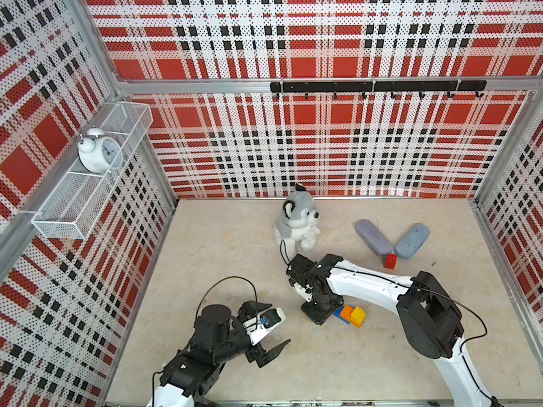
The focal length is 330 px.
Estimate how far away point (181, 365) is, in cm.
58.6
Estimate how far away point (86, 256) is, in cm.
81.1
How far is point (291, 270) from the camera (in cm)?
79.3
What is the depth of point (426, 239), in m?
1.103
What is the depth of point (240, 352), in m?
0.683
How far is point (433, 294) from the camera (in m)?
0.562
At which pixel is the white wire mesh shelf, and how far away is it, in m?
(68, 211), 0.694 m
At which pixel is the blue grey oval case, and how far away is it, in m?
(417, 234), 1.090 m
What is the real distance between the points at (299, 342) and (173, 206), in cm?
73.2
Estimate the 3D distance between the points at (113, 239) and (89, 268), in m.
0.121
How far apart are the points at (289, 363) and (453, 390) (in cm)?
40.7
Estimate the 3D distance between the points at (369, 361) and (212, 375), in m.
0.440
